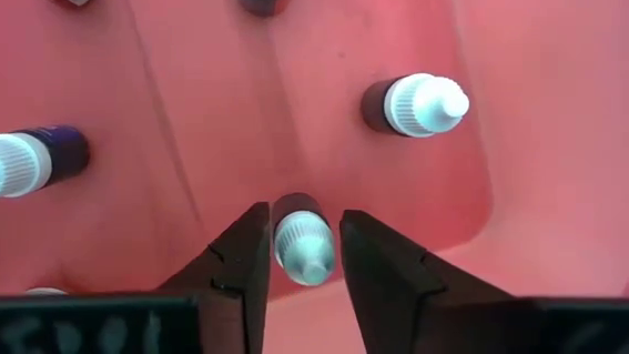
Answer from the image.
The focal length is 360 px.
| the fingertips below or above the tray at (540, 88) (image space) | Below. |
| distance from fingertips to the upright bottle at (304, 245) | 2.2 cm. |
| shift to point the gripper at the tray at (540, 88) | Right by 8.9 cm, then up by 3.4 cm. |
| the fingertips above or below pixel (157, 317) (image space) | Above. |
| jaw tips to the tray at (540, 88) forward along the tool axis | 3.9 cm. |
